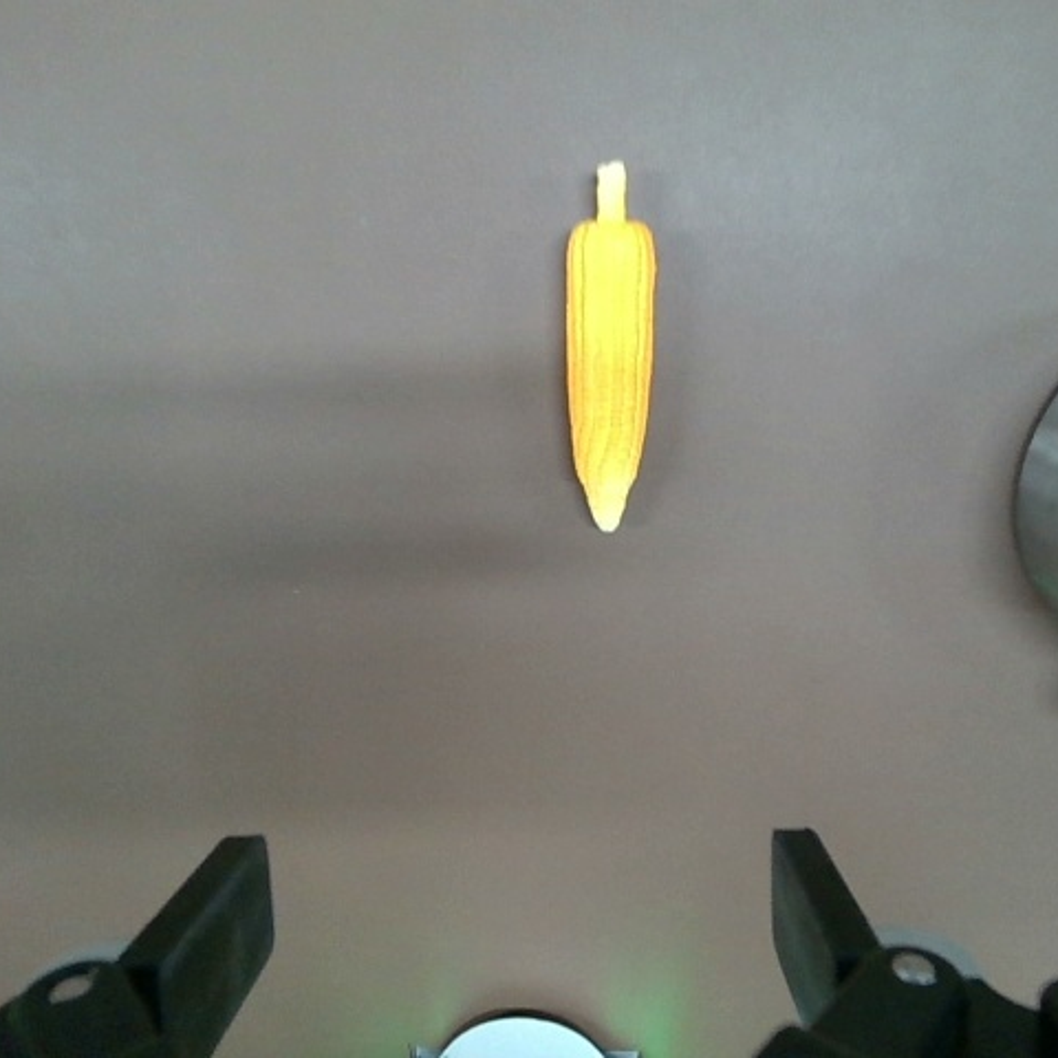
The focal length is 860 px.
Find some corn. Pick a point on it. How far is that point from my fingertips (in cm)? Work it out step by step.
Where the fingertips would meet: pixel (524, 843), depth ≈ 16.4 cm
Corn: pixel (611, 270), depth ≈ 46.0 cm
Forward = object depth − fingertip depth = 46.0 − 16.4 = 29.6 cm
Right of the fingertips ≈ 2.7 cm
Down from the fingertips ≈ -20.2 cm
Distance = √(forward² + right² + down²) = √(29.6² + 2.7² + (-20.2)²) = 35.9 cm
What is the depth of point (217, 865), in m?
0.134
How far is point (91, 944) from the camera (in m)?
0.660
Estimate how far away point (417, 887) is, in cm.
63.3
